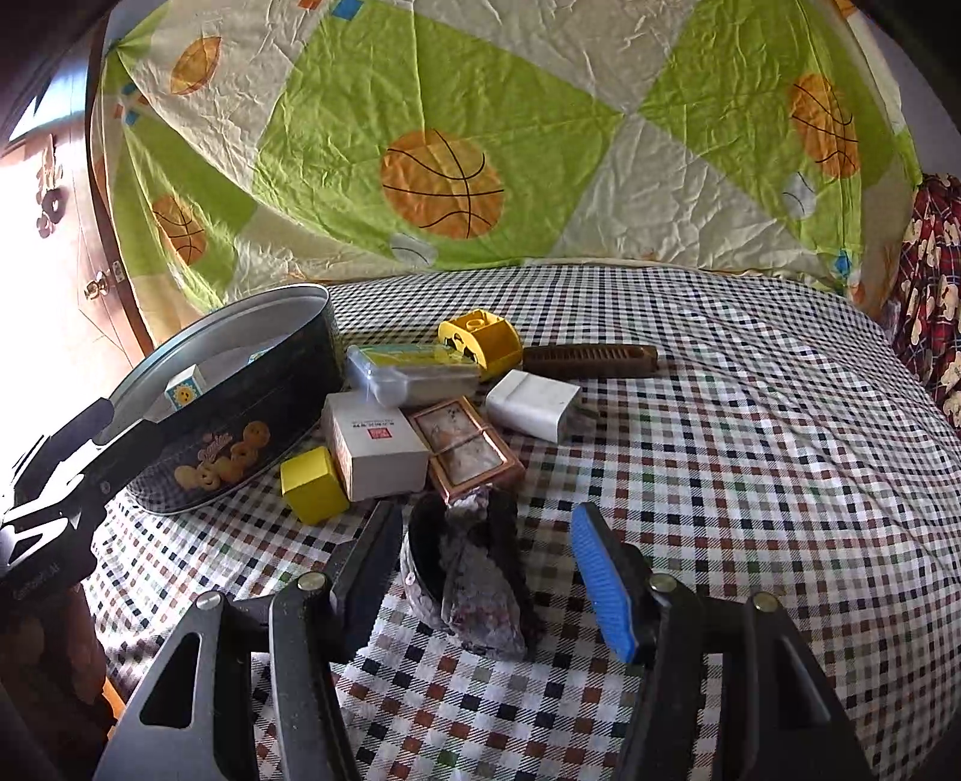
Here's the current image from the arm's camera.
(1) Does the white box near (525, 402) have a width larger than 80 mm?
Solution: No.
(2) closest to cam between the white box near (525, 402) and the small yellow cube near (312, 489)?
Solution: The small yellow cube.
